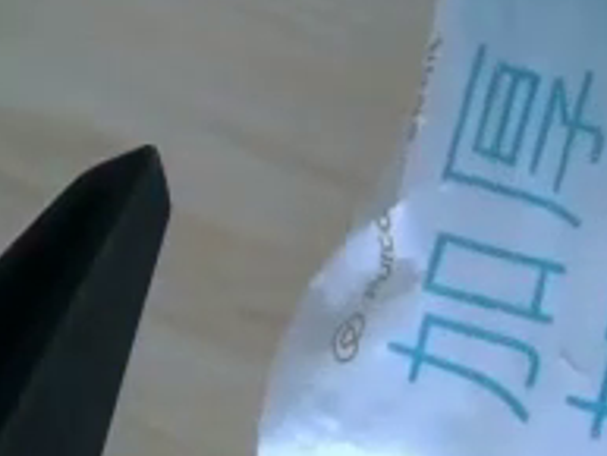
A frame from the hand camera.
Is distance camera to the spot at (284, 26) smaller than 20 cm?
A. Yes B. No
B
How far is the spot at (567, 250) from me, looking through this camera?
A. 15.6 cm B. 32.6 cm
A
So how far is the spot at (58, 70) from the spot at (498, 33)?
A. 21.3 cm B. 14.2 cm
B
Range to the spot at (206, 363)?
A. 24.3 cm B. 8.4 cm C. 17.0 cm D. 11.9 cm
A
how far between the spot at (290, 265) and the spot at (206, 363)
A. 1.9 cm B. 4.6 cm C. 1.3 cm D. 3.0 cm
D
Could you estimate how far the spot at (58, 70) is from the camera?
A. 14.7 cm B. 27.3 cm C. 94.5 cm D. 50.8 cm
B
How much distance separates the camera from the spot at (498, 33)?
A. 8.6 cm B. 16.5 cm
B
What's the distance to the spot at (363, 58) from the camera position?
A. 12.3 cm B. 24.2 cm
B
